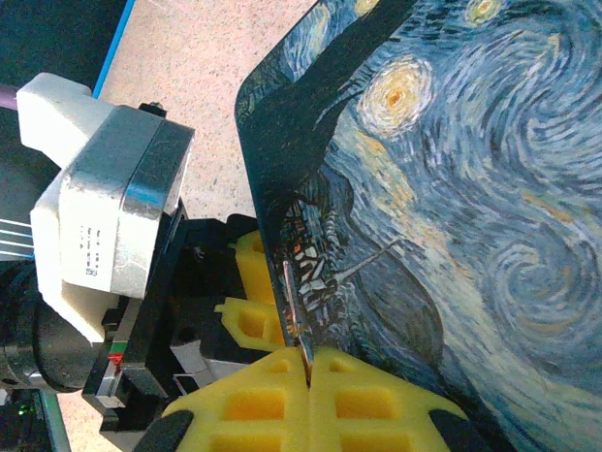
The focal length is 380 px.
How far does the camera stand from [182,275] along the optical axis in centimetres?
15.1

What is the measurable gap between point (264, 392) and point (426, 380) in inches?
1.32

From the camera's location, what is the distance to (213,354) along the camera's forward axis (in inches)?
4.72

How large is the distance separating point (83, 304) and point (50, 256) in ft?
0.085

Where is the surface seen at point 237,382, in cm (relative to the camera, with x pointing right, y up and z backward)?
(-1.2, -3.0, -7.3)

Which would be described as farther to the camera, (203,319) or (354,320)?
(203,319)

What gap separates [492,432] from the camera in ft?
0.221

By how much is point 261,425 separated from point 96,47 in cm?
70.7

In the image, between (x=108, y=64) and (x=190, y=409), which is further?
(x=108, y=64)

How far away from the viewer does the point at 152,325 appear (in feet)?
0.414

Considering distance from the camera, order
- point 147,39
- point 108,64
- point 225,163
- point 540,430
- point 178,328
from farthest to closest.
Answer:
point 108,64 → point 147,39 → point 225,163 → point 178,328 → point 540,430

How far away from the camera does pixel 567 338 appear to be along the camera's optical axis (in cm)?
6.2

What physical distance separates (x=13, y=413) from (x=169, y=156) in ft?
1.573

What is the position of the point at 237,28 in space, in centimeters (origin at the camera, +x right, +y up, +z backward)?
(-5.5, 17.1, -32.8)

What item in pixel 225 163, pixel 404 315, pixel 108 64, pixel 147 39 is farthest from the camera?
pixel 108 64

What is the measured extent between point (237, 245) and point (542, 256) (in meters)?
0.115

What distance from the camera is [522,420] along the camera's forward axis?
64 millimetres

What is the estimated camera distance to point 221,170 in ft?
0.965

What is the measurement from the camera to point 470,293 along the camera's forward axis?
77 mm

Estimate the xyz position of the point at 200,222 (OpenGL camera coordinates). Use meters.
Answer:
(-0.044, 0.001, -0.165)

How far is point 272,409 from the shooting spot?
0.072 m

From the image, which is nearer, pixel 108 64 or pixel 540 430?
pixel 540 430

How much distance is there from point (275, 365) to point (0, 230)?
2.375 feet
